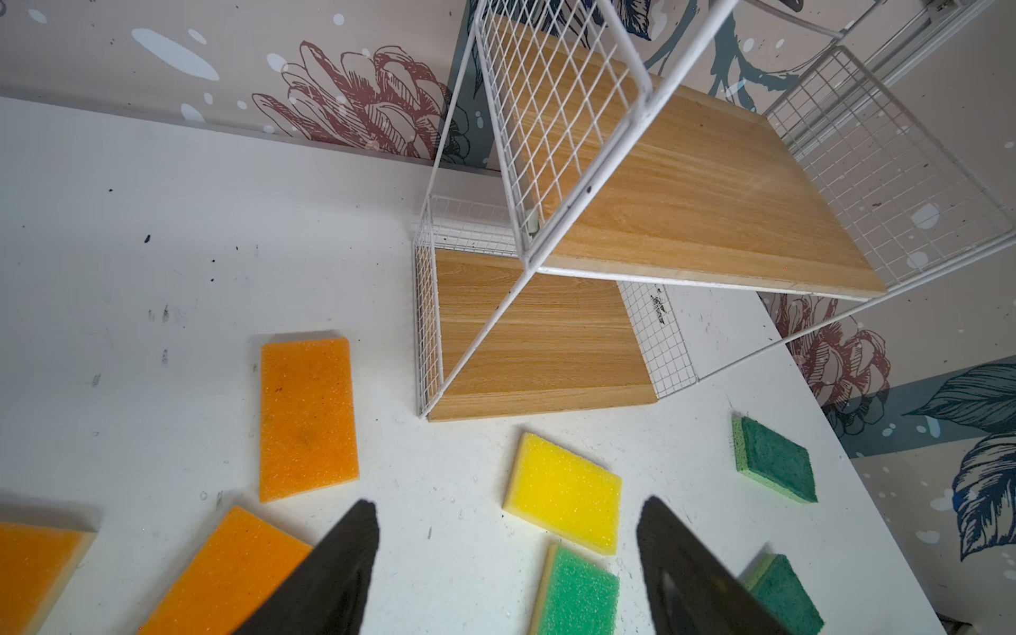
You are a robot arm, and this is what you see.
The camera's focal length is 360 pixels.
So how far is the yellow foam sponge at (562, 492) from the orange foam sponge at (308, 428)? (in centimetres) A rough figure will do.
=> Straight line: 23 centimetres.
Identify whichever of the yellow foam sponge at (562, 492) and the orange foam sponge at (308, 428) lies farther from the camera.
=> It would be the yellow foam sponge.
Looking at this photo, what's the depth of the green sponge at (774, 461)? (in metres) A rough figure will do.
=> I'd say 0.48 metres.
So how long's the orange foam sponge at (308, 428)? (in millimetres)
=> I'd say 114 millimetres.
